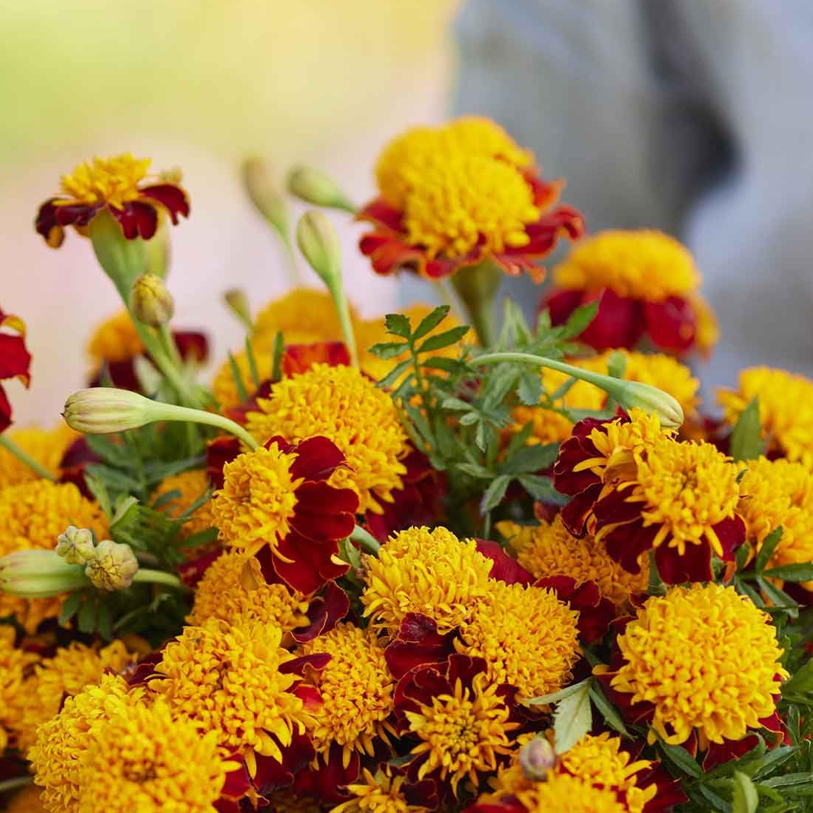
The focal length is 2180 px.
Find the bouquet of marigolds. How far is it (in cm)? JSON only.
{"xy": [379, 734], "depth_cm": 47.8}
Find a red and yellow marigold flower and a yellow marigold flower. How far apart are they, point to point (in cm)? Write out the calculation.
Red and yellow marigold flower: pixel (463, 204), depth ≈ 54.9 cm
Yellow marigold flower: pixel (700, 663), depth ≈ 45.6 cm
Difference in the image plane ≈ 12.5 cm
Depth difference = 54.9 − 45.6 = 9.3 cm
Distance = √(difference in the image plane² + depth difference²) = √(12.5² + 9.3²) = 15.6 cm
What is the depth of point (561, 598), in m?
0.485
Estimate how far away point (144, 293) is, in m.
0.526
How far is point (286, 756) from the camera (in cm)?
46.8
